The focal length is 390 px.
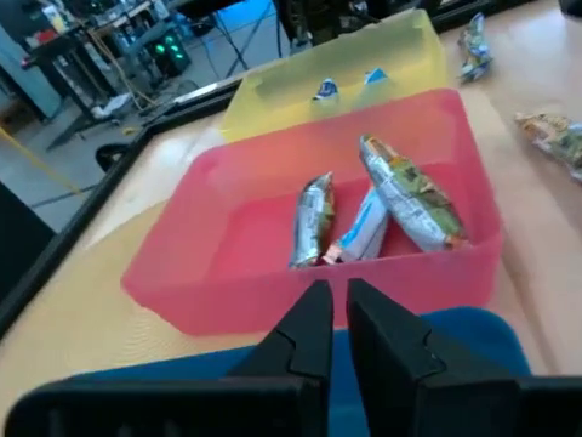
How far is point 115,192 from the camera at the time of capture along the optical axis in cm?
62.9

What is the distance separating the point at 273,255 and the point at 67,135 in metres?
5.203

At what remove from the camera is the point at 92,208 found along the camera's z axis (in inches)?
23.51

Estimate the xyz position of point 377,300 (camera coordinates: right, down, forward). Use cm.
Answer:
(2.0, 1.9, 8.9)

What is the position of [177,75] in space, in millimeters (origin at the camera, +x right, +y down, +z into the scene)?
(-1406, -1770, 4916)

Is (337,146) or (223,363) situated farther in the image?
(337,146)

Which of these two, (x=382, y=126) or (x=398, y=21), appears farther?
(x=398, y=21)

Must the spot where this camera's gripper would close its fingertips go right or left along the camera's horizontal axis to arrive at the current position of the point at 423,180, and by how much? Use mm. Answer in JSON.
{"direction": "right", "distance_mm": 86}

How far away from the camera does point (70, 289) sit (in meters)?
0.454

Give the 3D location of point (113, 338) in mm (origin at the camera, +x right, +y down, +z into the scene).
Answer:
(-162, 109, 360)

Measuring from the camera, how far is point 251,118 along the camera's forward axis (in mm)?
543

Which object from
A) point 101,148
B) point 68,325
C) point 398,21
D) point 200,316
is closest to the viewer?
point 200,316

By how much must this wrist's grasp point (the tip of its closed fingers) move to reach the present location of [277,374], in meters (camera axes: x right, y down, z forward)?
(-0.014, 0.003, -0.051)

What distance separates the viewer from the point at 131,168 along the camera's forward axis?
688 millimetres

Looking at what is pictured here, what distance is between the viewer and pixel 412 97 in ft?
1.086

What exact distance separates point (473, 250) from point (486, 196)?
0.148ft

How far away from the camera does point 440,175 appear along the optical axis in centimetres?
34.4

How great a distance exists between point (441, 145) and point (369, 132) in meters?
0.065

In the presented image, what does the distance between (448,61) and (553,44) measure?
0.387ft

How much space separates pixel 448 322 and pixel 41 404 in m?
0.167

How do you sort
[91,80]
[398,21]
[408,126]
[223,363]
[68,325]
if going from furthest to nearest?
[91,80] > [398,21] > [68,325] > [408,126] > [223,363]

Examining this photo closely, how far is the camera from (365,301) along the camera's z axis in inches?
3.48

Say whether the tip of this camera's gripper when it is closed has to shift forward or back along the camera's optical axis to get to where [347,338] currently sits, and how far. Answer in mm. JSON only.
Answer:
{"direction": "forward", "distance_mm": 84}

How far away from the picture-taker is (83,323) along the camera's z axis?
0.395 m

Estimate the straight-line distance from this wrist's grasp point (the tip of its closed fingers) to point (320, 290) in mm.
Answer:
14

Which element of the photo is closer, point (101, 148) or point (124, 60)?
point (101, 148)

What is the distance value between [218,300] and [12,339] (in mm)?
304
